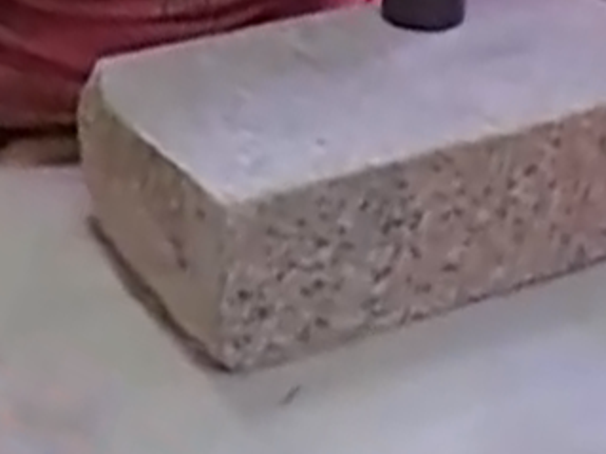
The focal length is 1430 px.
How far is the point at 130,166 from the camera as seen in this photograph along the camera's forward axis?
0.590 metres

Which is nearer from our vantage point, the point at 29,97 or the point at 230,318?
the point at 230,318

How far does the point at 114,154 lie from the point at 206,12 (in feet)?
0.913

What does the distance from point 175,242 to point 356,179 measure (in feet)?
0.251

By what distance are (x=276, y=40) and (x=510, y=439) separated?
22.1 centimetres

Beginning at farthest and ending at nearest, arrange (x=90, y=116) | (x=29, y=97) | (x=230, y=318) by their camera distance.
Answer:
(x=29, y=97)
(x=90, y=116)
(x=230, y=318)

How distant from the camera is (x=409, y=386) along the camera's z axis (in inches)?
21.43

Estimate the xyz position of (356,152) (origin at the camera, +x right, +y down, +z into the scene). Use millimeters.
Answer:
(20, -29, 557)

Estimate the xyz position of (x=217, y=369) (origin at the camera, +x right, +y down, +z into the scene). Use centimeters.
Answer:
(-3.4, 5.6, 56.5)

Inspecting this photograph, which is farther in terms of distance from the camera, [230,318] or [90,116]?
[90,116]

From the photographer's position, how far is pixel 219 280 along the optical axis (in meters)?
0.538

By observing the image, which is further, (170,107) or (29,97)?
(29,97)

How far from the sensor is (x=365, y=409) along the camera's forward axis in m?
0.529

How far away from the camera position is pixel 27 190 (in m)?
0.675

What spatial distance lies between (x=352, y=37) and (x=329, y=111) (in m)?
0.067

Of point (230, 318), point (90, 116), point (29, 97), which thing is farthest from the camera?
point (29, 97)

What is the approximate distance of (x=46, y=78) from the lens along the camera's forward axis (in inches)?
32.64

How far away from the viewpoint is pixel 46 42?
82.7 centimetres

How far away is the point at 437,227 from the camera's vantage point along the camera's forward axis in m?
0.579

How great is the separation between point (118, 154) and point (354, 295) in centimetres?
11.5

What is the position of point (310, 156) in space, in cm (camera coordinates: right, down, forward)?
(0.3, -2.8, 55.9)

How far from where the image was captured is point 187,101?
60.1 centimetres

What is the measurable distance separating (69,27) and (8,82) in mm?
50
